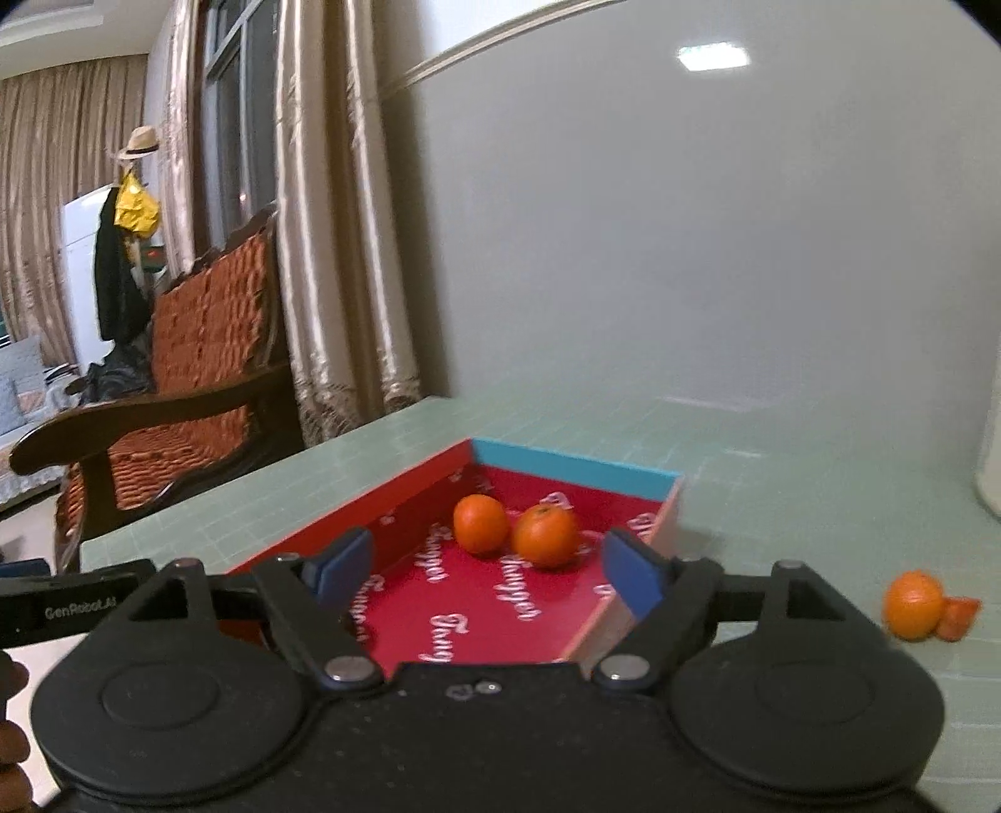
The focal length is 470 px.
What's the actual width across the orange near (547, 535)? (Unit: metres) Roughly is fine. 0.04 metres
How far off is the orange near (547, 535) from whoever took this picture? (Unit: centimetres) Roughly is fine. 27 centimetres
